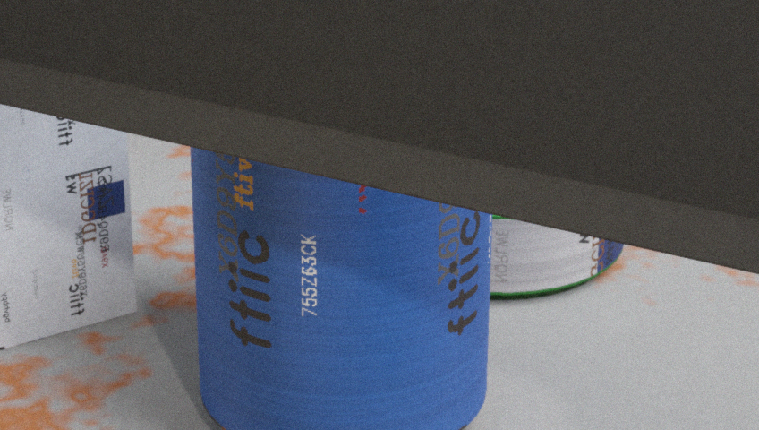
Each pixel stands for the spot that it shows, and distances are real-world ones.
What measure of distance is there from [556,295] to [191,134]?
0.752 ft

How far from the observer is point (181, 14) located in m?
0.402

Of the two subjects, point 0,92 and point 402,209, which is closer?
point 0,92

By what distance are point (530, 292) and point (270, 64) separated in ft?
0.757

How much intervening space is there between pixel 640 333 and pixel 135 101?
0.229m

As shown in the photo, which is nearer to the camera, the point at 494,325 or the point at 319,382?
the point at 319,382

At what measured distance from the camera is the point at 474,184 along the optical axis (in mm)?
386

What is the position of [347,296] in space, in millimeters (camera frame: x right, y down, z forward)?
(-8, 21, 498)

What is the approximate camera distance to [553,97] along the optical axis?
0.369 metres

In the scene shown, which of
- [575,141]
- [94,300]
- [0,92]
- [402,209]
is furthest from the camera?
[94,300]

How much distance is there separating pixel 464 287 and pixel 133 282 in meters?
0.129

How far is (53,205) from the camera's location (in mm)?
574

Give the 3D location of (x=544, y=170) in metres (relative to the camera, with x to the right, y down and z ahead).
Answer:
(0.032, -0.008, 0.376)

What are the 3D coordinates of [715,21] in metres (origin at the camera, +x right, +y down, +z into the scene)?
(0.060, -0.034, 0.348)

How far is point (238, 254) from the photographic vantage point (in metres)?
0.504

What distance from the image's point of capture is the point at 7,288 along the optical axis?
57.7 cm

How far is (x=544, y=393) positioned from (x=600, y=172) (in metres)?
0.202

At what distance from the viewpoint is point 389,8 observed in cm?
37.8

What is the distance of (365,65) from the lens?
38.6 cm

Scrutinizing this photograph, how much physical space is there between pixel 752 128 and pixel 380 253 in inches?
6.24

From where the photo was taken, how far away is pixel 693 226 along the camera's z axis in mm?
367

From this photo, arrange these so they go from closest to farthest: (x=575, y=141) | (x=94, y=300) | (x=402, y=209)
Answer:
(x=575, y=141) → (x=402, y=209) → (x=94, y=300)

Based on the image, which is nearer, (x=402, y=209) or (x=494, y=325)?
(x=402, y=209)
